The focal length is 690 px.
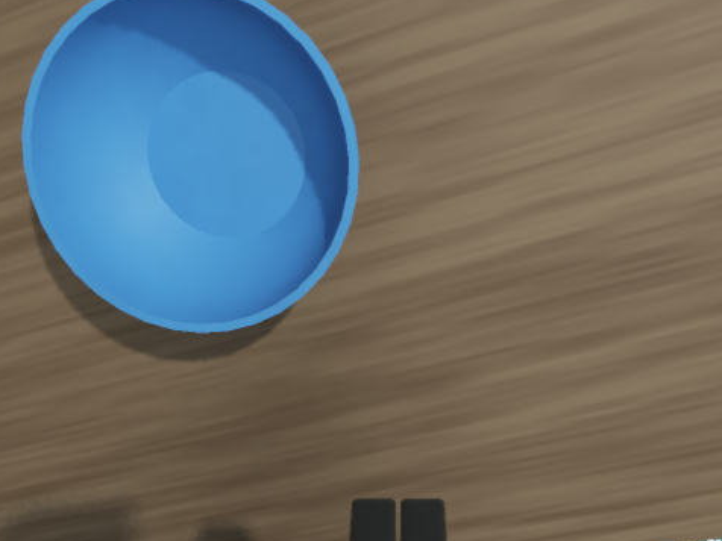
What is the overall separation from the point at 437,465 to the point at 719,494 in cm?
10.2

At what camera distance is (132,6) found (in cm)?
21.9

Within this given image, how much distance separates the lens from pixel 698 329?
232mm

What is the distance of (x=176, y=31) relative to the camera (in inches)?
9.11

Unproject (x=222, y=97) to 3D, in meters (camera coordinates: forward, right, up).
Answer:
(0.244, -0.048, 0.060)

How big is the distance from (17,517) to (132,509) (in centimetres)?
5.5

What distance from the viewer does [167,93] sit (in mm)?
248

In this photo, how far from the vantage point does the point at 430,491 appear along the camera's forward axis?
0.876 feet

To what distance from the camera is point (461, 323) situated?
0.817 ft

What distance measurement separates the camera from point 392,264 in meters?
0.249

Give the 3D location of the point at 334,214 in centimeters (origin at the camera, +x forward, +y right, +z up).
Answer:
(22.9, -0.9, 1.9)

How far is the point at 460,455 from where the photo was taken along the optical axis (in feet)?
0.856

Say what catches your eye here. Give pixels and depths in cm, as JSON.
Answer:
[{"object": "bowl", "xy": [190, 153], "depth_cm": 25.1}]

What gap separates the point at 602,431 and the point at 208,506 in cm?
16.0
